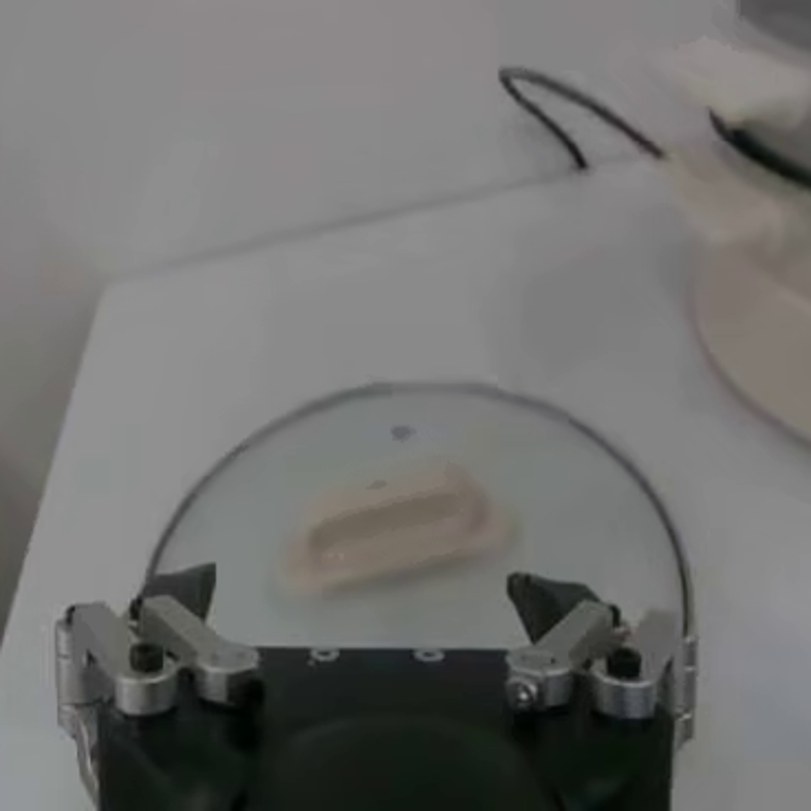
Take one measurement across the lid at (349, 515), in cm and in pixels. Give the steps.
Actual size ≈ 27.3 cm
Endpoints: (175, 515), (666, 515)
Size in pixels = 666 - 175 = 491 px
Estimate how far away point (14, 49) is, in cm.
53.5
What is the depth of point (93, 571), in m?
0.422
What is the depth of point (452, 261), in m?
0.586
